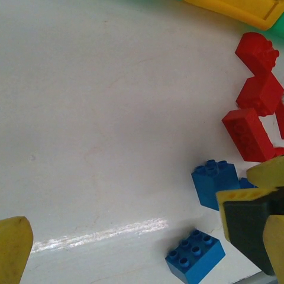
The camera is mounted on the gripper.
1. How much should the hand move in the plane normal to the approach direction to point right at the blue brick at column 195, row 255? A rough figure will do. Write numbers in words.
five centimetres right and twelve centimetres down
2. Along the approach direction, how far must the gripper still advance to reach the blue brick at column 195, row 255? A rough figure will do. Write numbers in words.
eight centimetres
